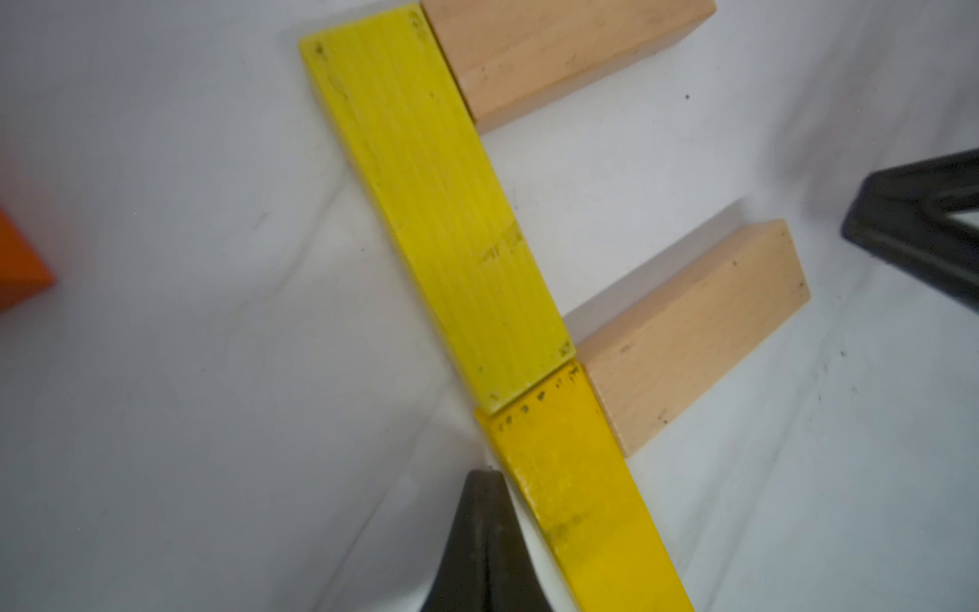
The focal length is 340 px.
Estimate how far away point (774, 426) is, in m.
0.130
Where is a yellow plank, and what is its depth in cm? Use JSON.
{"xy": [375, 65], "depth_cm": 7.3}
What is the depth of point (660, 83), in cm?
11.1
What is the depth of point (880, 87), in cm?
14.7
